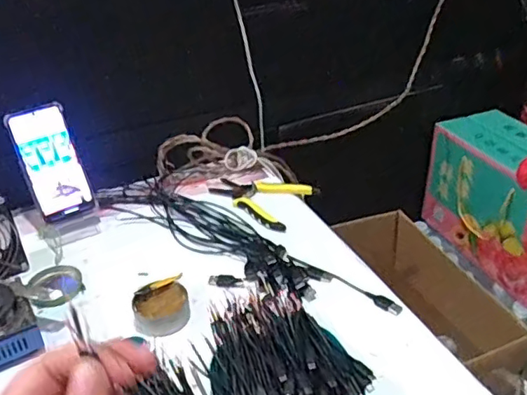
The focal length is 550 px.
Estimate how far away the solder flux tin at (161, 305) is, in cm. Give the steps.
Opposite edges: (134, 317), (189, 300)
Physical span across the view ≈ 6.7 cm
Span in pixels = √((189 - 134)² + (317 - 300)²) = 58 px
Depth = focal length · physical span / span in pixels = 550 · 6.7 / 58 = 63.5 cm
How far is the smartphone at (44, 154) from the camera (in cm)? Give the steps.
Opposite edges: (30, 109), (68, 218)
Physical span across the view ≈ 16.6 cm
Span in pixels = √((68 - 30)² + (218 - 109)²) = 115 px
Depth = focal length · physical span / span in pixels = 550 · 16.6 / 115 = 79.4 cm
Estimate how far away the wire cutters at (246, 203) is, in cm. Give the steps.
Opposite edges: (208, 188), (305, 196)
Physical span across the view ≈ 15.0 cm
Span in pixels = √((305 - 208)² + (196 - 188)²) = 97 px
Depth = focal length · physical span / span in pixels = 550 · 15.0 / 97 = 85.1 cm
